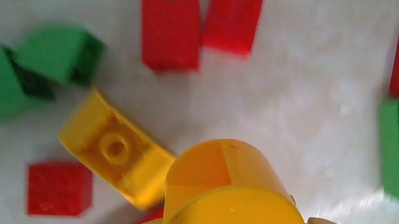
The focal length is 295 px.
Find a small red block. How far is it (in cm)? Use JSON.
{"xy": [59, 188], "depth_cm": 17.1}
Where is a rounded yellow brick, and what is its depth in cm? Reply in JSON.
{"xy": [222, 201], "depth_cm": 7.2}
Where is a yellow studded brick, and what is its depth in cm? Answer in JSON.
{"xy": [114, 149], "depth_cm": 15.3}
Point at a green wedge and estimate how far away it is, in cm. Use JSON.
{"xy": [59, 56], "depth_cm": 15.7}
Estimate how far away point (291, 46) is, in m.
0.197
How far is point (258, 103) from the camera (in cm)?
19.8
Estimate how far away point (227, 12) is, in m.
0.172
